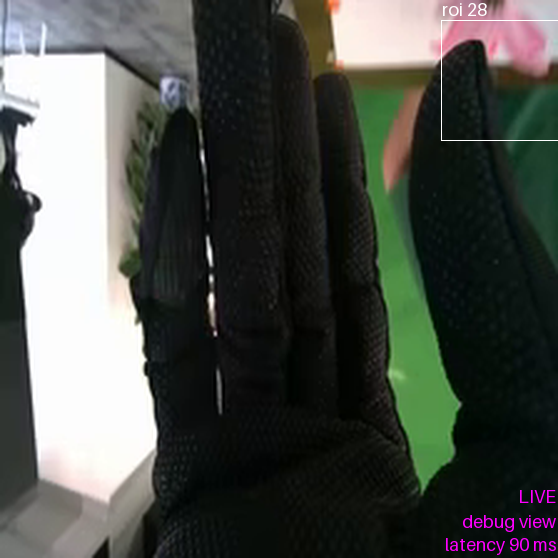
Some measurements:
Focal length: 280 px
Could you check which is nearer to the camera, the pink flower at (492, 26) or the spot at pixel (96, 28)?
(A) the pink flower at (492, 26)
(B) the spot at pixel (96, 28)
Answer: (A)
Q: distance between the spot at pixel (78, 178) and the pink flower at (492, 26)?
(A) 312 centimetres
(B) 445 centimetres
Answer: (A)
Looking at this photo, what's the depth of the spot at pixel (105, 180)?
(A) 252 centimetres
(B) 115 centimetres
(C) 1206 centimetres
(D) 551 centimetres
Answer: (A)
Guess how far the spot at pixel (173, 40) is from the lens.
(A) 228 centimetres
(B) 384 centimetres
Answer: (A)
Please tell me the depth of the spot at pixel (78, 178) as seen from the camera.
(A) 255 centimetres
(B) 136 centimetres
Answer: (A)
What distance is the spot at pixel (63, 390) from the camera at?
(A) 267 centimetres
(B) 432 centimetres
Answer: (A)
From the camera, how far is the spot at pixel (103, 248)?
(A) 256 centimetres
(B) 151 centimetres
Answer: (A)
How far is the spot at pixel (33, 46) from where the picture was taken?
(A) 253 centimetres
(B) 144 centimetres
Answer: (A)
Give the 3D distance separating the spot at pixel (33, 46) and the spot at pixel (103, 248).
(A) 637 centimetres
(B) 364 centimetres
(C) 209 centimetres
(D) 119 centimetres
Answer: (D)
